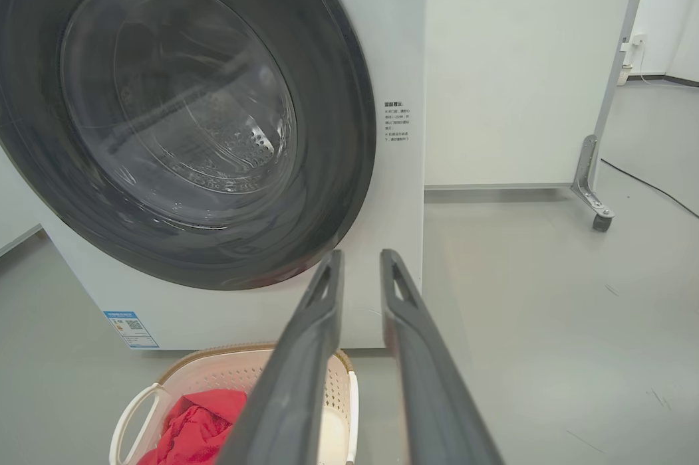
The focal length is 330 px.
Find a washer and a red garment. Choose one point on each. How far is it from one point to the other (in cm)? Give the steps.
Washer: at (201, 111), depth ≈ 43.5 cm
Red garment: at (201, 417), depth ≈ 44.3 cm
Difference in the image plane ≈ 41.5 cm
Depth difference = 44.3 − 43.5 = 0.8 cm
Distance = √(difference in the image plane² + depth difference²) = √(41.5² + 0.8²) = 41.5 cm
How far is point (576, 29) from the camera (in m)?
0.83
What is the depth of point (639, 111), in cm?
203.2
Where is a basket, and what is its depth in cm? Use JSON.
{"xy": [225, 367], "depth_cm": 51.0}
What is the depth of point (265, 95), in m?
0.40
